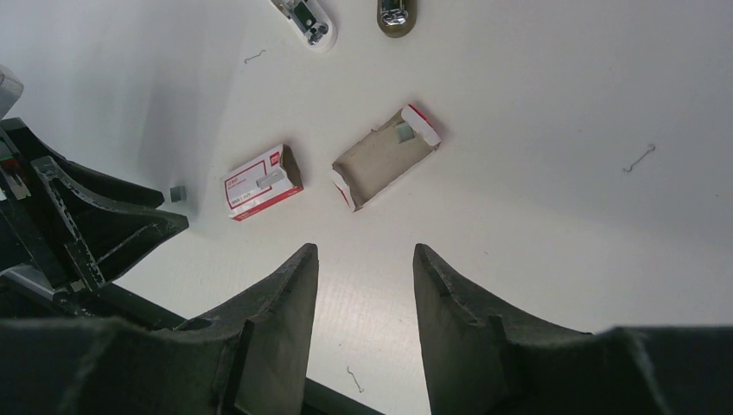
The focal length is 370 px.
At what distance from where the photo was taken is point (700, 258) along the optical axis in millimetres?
207

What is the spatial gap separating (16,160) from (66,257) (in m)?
0.067

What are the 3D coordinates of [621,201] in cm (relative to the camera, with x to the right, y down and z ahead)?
(15.0, -0.4, 22.0)

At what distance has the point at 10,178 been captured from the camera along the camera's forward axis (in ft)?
0.703

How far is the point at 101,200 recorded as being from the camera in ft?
0.820

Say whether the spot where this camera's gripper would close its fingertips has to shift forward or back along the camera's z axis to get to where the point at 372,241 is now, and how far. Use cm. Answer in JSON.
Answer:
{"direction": "forward", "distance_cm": 12.7}

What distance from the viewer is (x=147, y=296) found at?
14.20 inches

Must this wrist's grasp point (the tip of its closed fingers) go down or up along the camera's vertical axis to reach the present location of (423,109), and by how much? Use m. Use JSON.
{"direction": "up", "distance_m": 0.087}

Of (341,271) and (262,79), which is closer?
(341,271)

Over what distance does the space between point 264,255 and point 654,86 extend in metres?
0.293

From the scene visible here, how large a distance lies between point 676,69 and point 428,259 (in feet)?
0.669

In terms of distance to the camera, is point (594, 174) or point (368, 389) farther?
point (368, 389)

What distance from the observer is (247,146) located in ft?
1.034

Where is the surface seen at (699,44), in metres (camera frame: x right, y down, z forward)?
(0.185, -0.092, 0.207)

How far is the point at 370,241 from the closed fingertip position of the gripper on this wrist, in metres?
0.128

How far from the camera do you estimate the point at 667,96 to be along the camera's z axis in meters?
0.212

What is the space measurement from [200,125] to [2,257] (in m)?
0.166

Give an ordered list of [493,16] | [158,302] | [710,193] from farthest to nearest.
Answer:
[158,302], [493,16], [710,193]

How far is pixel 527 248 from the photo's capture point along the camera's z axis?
0.239 metres

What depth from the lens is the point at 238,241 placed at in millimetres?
320

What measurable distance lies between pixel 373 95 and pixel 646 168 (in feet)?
0.592

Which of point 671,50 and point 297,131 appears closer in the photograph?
point 671,50

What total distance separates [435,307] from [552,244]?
16.8 cm

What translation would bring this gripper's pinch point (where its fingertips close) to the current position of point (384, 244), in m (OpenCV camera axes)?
(0.012, 0.010, 0.124)

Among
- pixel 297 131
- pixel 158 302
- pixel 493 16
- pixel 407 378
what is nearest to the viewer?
pixel 493 16

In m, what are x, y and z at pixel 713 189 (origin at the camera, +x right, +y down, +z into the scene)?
(0.192, -0.010, 0.205)

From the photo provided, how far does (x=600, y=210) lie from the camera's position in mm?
224
